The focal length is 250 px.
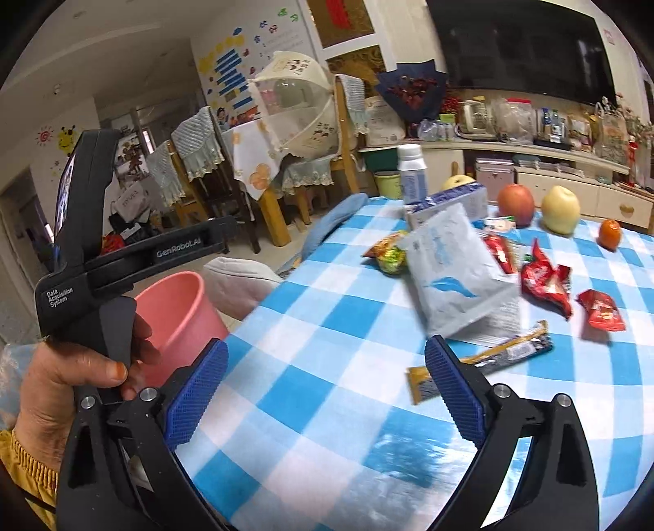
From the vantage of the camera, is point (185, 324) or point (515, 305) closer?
point (515, 305)

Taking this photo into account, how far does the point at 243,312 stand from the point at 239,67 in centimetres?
243.1

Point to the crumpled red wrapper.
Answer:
(546,280)

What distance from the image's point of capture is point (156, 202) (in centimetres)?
272.9

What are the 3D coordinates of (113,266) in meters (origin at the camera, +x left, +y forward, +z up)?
(0.105, 0.090, 0.002)

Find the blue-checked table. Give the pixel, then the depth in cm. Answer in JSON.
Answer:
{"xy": [327, 294], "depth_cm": 32.2}

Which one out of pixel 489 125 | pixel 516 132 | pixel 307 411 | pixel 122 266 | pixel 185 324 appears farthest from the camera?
pixel 489 125

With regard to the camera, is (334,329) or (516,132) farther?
(516,132)

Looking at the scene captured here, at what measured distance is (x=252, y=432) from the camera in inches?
7.17

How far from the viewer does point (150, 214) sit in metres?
2.669

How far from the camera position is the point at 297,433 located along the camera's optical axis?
0.177m

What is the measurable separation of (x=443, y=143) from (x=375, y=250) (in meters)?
1.153

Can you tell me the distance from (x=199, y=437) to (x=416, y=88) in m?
1.618

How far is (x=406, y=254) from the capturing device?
0.959 feet

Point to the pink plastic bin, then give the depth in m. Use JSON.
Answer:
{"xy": [176, 311], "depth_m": 0.383}

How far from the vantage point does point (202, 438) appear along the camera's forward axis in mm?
178

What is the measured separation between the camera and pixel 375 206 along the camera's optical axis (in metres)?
0.530

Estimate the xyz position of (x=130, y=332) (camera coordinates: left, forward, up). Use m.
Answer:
(0.132, 0.125, -0.041)

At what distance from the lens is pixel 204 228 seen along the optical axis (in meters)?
0.126

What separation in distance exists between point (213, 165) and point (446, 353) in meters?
1.396
